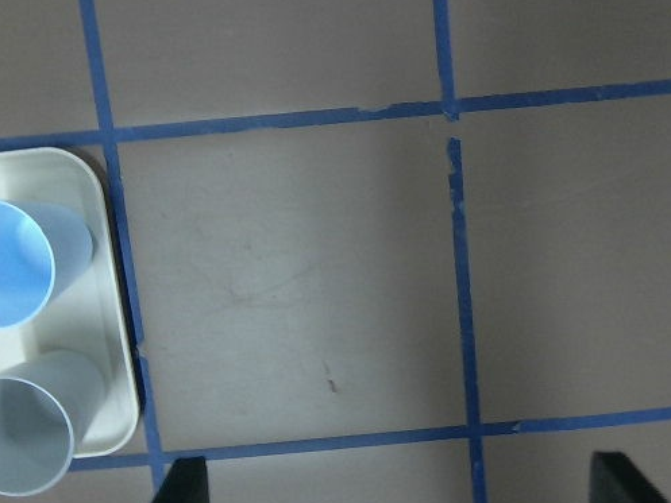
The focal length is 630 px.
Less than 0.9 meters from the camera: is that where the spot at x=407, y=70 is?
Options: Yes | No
Yes
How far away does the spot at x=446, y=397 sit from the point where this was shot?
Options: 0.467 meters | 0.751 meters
0.467 meters
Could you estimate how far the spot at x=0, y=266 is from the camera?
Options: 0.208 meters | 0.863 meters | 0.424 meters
0.424 meters
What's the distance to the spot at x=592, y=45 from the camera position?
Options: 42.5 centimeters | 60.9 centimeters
42.5 centimeters
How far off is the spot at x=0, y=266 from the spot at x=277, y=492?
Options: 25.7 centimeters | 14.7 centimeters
25.7 centimeters
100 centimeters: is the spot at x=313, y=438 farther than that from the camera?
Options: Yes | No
No
